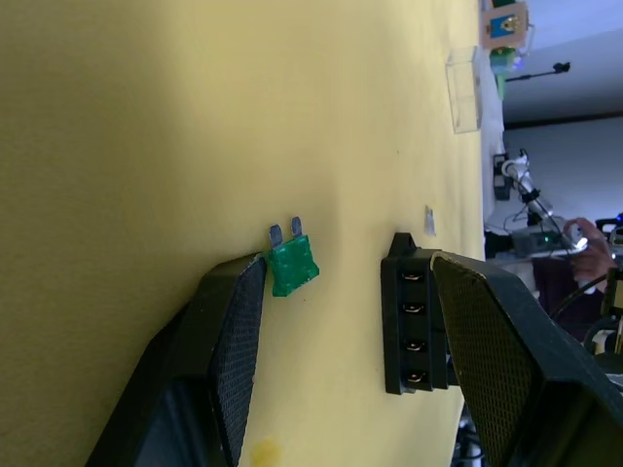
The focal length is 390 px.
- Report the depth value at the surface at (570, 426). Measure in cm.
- 5.5 cm
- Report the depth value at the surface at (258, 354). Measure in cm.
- 9.5 cm
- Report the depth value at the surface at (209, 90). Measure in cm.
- 8.4 cm
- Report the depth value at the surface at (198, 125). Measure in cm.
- 8.1 cm
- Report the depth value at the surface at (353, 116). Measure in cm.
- 14.6 cm
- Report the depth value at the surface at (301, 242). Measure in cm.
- 10.3 cm
